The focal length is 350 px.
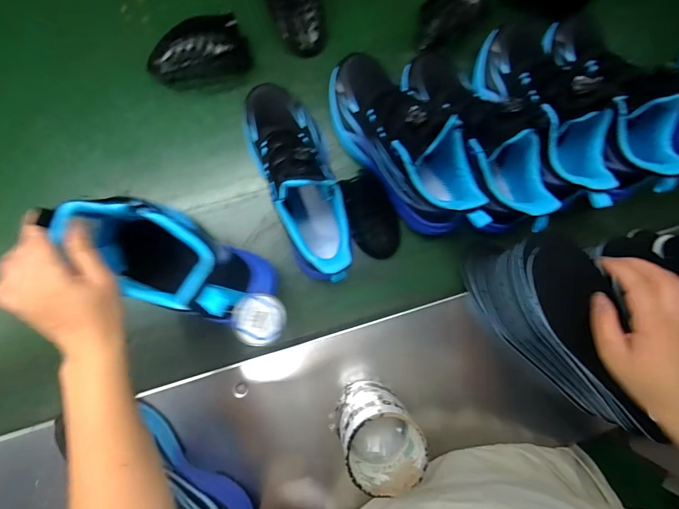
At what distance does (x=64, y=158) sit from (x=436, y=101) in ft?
1.693

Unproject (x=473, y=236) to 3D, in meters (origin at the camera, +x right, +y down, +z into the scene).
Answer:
(0.187, -0.025, 0.488)

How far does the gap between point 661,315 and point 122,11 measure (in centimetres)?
73.5

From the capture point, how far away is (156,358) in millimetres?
473

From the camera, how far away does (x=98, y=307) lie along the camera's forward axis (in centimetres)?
28.9

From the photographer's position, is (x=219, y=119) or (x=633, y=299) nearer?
(x=633, y=299)

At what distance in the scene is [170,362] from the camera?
471 millimetres

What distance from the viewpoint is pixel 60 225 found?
0.917 feet

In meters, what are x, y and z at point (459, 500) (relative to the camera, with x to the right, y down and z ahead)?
(0.083, 0.172, 0.244)

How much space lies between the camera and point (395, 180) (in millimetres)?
447

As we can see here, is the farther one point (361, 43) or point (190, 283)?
point (361, 43)

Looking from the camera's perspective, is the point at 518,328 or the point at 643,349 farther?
the point at 518,328

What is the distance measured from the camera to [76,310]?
0.279m

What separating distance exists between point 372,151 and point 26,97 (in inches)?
19.48

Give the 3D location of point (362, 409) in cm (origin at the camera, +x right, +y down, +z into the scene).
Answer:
(2.5, 16.5, 37.2)

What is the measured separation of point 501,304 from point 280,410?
476 millimetres

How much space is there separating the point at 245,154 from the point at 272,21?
0.609 ft

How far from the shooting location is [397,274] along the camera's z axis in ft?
1.724

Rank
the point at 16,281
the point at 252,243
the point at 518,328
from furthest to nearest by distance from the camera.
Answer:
the point at 252,243 → the point at 518,328 → the point at 16,281

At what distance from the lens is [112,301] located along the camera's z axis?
300 millimetres

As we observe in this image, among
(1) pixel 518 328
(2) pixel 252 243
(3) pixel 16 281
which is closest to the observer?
(3) pixel 16 281

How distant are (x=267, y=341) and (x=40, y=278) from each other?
0.617 feet

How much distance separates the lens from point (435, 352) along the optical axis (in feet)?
2.095
